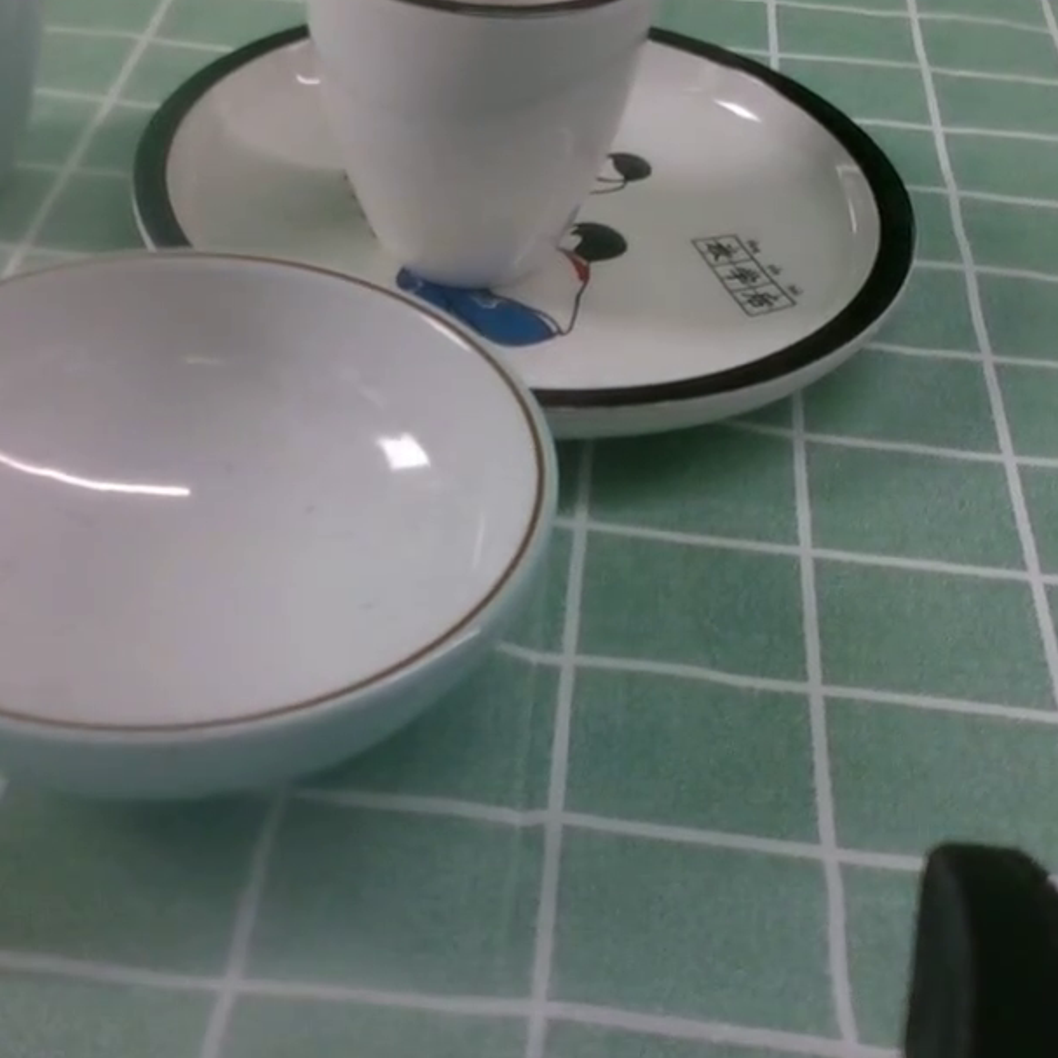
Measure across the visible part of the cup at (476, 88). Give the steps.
Physical size ≈ 6.8 cm
Edge pixels: (321, 88), (630, 88)
Size in pixels = 630 - 321 = 309 px
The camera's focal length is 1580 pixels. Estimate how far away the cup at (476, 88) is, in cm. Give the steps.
Depth = focal length * physical size / size in pixels = 1580 * 6.8 / 309 = 34.8 cm
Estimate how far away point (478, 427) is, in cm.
29.3
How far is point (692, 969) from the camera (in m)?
0.255
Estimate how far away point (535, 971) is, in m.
0.252
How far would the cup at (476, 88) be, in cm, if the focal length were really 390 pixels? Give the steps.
Depth = focal length * physical size / size in pixels = 390 * 6.8 / 309 = 8.6 cm
